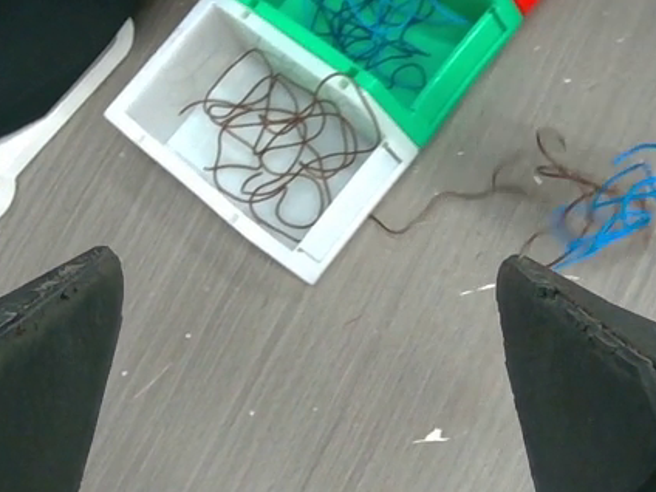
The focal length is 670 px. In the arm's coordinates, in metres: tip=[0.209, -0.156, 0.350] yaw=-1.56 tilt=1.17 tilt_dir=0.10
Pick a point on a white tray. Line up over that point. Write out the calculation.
White tray: pixel (223, 28)
Going straight down, the gripper lands at: (408, 340)
Gap right in the image ≈ -0.122 m
Gap up in the image ≈ 0.219 m
Image right, in the arm's axes = (cos(yaw), sin(yaw)) = (cos(-1.56), sin(-1.56)) = (0.011, -1.000)
Image up, in the arm's axes = (-sin(yaw), cos(yaw)) = (1.000, 0.011)
Move = gap right * image right + gap up * image up = -0.122 * (0.011, -1.000) + 0.219 * (1.000, 0.011) = (0.218, 0.124) m
Goal = tip + move = (0.209, -0.156) + (0.218, 0.124) = (0.427, -0.032) m
Distance to move = sqrt(0.218^2 + 0.124^2) = 0.251 m
Already lined up (within 0.02 m)? 0.251 >= 0.02, so no
